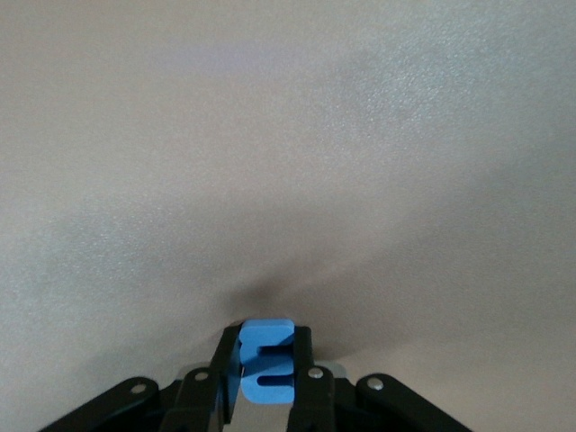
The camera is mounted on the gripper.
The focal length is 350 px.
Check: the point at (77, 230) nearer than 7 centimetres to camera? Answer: no
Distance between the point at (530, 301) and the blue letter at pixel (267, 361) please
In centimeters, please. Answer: 11.8
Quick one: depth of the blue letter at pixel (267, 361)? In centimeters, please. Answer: 14.8
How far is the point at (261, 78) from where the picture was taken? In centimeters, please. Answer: 14.2
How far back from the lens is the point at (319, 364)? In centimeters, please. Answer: 15.7
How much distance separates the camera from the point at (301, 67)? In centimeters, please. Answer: 14.2
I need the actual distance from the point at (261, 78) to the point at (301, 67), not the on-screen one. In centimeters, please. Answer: 1.7
